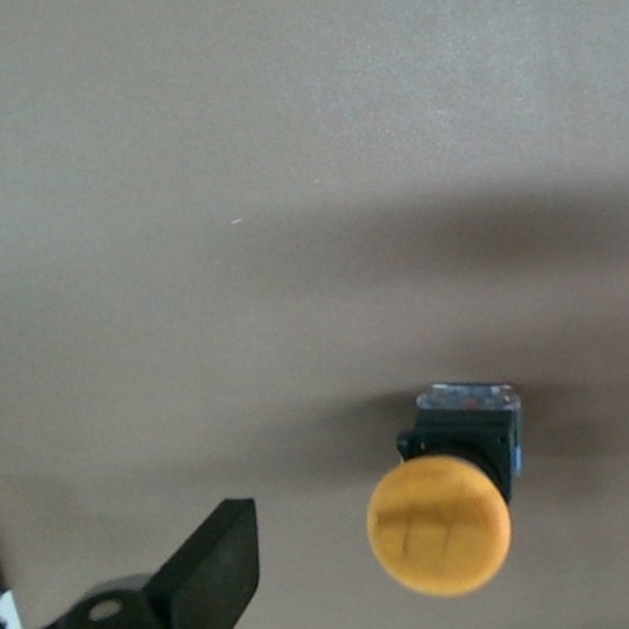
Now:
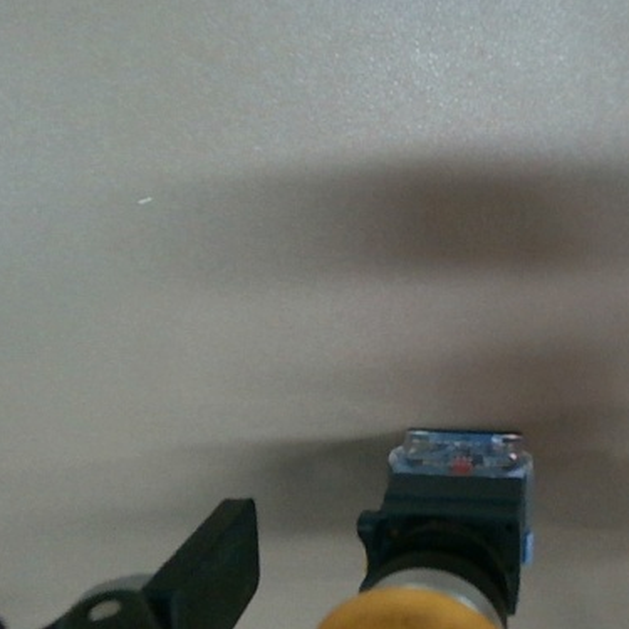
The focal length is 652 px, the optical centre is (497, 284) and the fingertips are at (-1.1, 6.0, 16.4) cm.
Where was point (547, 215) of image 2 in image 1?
[527, 224]
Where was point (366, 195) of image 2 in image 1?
[396, 213]
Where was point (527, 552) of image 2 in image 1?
[516, 461]
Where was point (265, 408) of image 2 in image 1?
[322, 373]
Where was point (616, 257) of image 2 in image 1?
[578, 253]
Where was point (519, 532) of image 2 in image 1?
[510, 445]
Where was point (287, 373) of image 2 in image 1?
[338, 347]
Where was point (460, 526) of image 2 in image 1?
[469, 438]
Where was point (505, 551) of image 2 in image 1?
[501, 456]
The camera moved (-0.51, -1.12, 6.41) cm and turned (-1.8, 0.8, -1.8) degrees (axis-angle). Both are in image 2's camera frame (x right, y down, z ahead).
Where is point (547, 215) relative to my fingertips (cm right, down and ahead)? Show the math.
Match in image 1: (527, 224)
Lens distortion: small
Corrected for the turn = (527, 224) rotated by (1.8, -0.8, 1.8) degrees = (520, 204)
Disparity in x = 520 - 547 = -27 px
Pixels from centre = 520 - 497 = 23 px
Depth = (focal length · move right - pixels from centre · move ahead) / disparity = (652 · (-0.51) - 23 · 6.41) / (-27) = (-332.52 - 147.43) / (-27) = -479.95 / (-27) = 17.8 cm
Right of the camera = (x - centre x) · depth / focal length = (547 - 497) · 17.8 / 652 = 1.4 cm
Down from the camera = (y - centre y) · depth / focal length = (215 - 284) · 17.8 / 652 = -1.9 cm
Offset = (right, down, depth) - fingertips = (1.4, -1.9, 17.8) - (-1.1, 6.0, 16.4) = (2.5, -7.9, 1.4) cm
Between the fingers? no
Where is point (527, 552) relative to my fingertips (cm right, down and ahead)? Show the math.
Match in image 1: (516, 461)
Lens distortion: small
Corrected for the turn = (516, 461) rotated by (1.8, -0.8, 1.8) degrees = (502, 440)
Disparity in y = 440 - 552 = -112 px
Pixels from centre = 440 - 284 = 156 px
Depth = (focal length · move down - pixels from centre · move ahead) / disparity = (652 · (-1.12) - 156 · 6.41) / (-112) = (-730.24 - 999.96) / (-112) = -1730.2 / (-112) = 15.4 cm
Right of the camera = (x - centre x) · depth / focal length = (527 - 497) · 15.4 / 652 = 0.7 cm
Down from the camera = (y - centre y) · depth / focal length = (552 - 284) · 15.4 / 652 = 6.3 cm
Offset = (right, down, depth) - fingertips = (0.7, 6.3, 15.4) - (-1.1, 6.0, 16.4) = (1.8, 0.3, -1.0) cm
Between the fingers? yes
